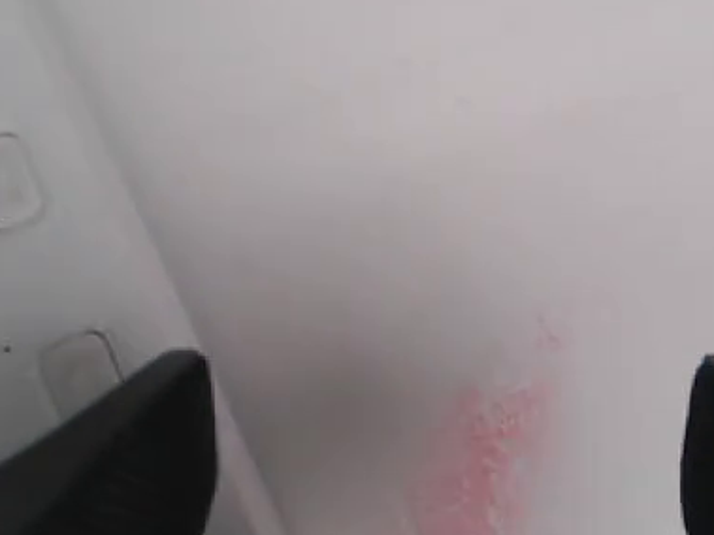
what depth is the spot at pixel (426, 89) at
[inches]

Approx. 8.1 inches.

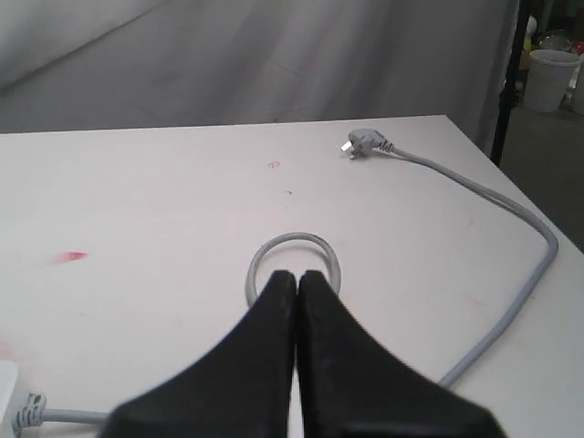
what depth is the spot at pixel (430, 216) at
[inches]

Approx. 19.0 inches.

